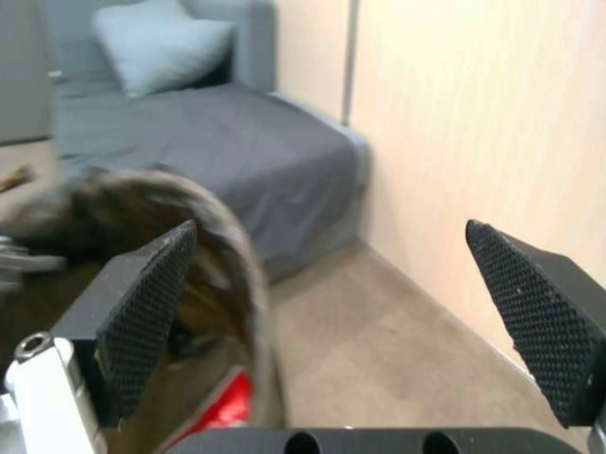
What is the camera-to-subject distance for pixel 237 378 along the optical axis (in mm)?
429

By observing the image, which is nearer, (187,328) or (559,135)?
(187,328)

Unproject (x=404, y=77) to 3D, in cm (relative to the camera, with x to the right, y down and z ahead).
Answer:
(26.4, -29.8, 81.4)

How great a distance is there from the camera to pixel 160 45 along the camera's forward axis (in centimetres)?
119.3

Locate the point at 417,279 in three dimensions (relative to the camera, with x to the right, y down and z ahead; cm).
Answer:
(34.7, 11.7, 94.6)

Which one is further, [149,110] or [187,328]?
[149,110]

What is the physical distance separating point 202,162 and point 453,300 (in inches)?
28.33

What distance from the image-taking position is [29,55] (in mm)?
1556

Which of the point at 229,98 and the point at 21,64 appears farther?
the point at 21,64

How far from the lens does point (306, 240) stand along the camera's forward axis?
0.873 meters

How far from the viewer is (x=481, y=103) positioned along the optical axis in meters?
0.667

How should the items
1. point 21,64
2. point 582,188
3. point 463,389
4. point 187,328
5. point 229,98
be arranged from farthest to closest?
1. point 21,64
2. point 229,98
3. point 463,389
4. point 582,188
5. point 187,328

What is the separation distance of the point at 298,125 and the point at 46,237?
30.86 inches

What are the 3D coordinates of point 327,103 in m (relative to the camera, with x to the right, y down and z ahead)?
(0.082, -0.332, 1.099)

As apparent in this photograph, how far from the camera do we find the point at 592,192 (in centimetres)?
55.0

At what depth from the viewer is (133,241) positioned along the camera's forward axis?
299 millimetres

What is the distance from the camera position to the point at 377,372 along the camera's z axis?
72.3 centimetres

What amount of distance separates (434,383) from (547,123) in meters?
0.462

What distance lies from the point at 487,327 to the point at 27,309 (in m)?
0.894

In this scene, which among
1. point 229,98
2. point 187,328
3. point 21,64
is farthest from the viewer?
point 21,64

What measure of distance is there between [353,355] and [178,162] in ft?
1.789

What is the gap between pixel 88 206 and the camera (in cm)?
27.0

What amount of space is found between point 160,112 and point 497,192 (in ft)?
3.167
